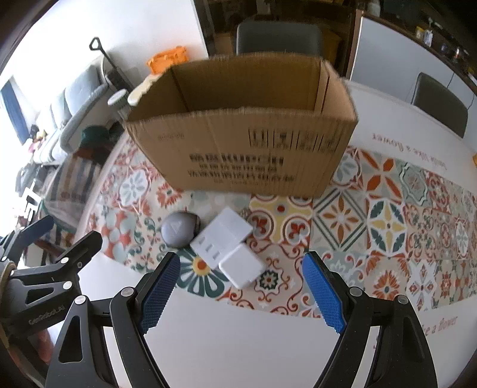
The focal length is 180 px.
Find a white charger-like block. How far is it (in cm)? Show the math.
Pixel: (227, 229)
Edges: (200, 257), (240, 217)
Size in the image = sqrt((240 - 200)^2 + (257 - 217)^2) = 57 px
Real size ≈ 7.4 cm
Depth = focal length * real size / size in the image = 180 * 7.4 / 57 = 23.4 cm
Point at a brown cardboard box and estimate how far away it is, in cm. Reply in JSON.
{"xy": [262, 123], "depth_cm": 13.8}
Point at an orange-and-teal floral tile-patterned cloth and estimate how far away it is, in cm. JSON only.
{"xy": [390, 225], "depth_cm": 22.0}
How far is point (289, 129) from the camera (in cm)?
14.0
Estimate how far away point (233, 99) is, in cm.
26.6
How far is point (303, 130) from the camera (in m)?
0.138
